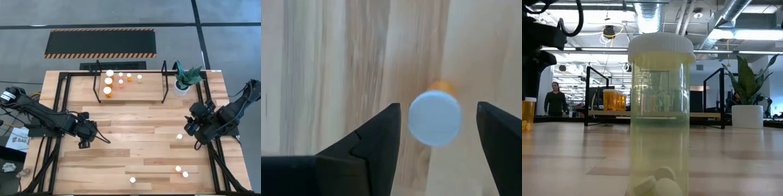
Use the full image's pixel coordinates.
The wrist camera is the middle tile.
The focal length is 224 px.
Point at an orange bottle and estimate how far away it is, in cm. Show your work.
Location: (435, 116)
Opposite edges: (408, 113), (461, 113)
Apparent span = 461 - 408 = 53 px
Actual span ≈ 2.6 cm
Distance = focal length × actual span / apparent span = 224 × 2.6 / 53 = 11.0 cm
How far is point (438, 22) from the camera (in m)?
0.162
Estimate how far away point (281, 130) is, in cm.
19.2
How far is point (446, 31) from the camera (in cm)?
16.2
